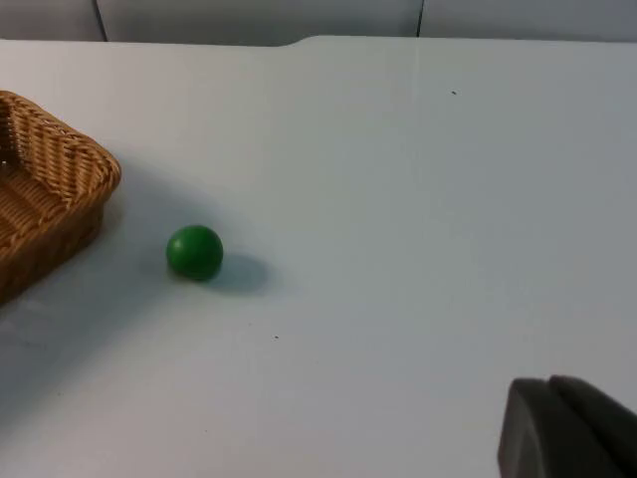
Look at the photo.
Prompt: Is it the point at (335, 52) or the smooth ball at (195, 251) that's closer to the camera? Reply in plain English.
Response: The smooth ball at (195, 251) is closest.

Prompt: Ranking the point at (627, 366) and the point at (224, 22) by distance from the camera, which comes out farther? Reply in plain English.
Response: The point at (224, 22), I'd say.

Prompt: How do the point at (533, 447) and the point at (57, 422) compare, which is closer to the camera? Reply in plain English.
Response: It looks like the point at (533, 447) is nearer.

Prompt: What's the depth to the point at (30, 181)? Reply in plain English.
Response: Roughly 57 cm.

